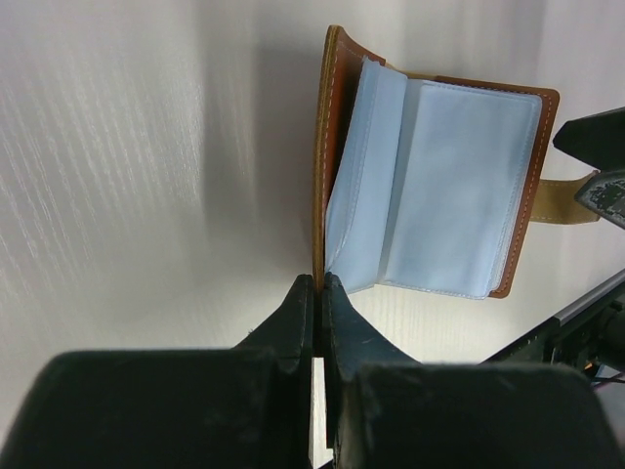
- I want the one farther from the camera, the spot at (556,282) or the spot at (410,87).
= spot at (556,282)
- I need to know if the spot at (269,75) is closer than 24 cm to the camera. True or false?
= true
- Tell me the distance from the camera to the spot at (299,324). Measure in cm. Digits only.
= 9.3
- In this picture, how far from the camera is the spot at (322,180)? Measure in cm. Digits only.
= 11.3
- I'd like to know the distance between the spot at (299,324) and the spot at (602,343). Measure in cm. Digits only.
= 41.5
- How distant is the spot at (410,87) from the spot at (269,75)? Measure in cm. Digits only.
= 5.8
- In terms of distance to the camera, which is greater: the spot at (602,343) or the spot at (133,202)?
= spot at (602,343)
